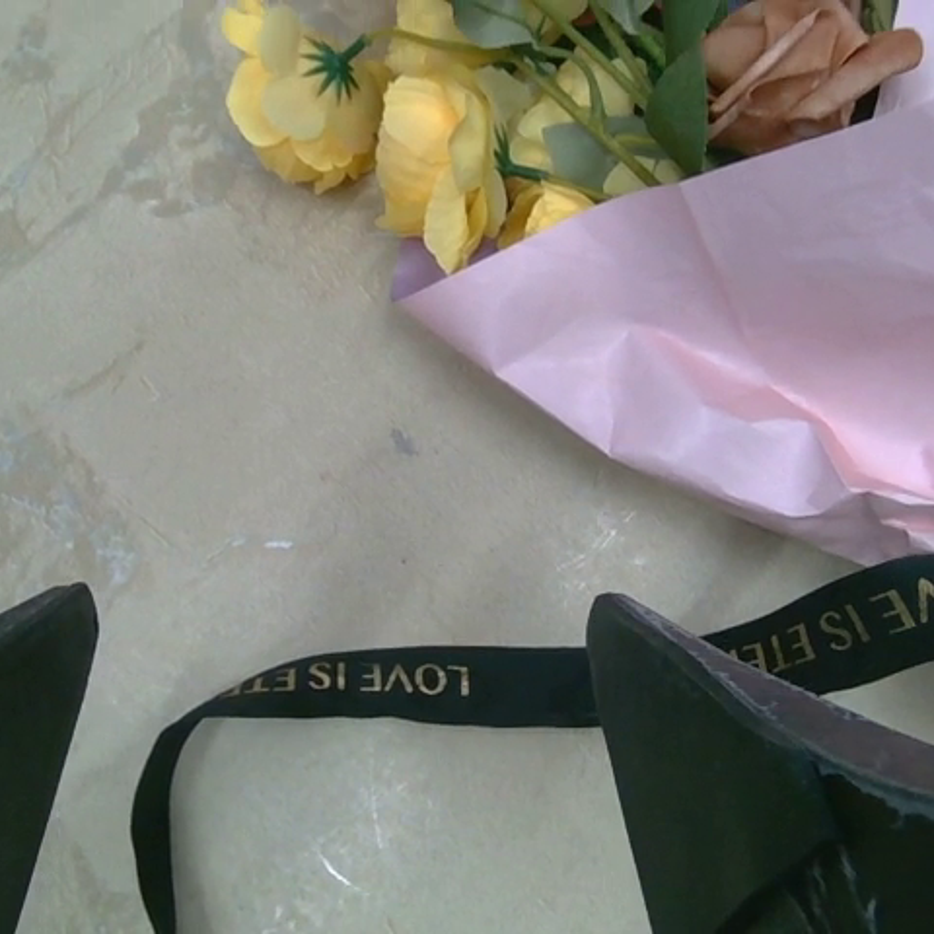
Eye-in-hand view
How far off are the gripper fingertips from the pink wrap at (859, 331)? No need to be exact. Use a full sentence.
=> The gap between the jaw tips and the pink wrap is about 16 centimeters.
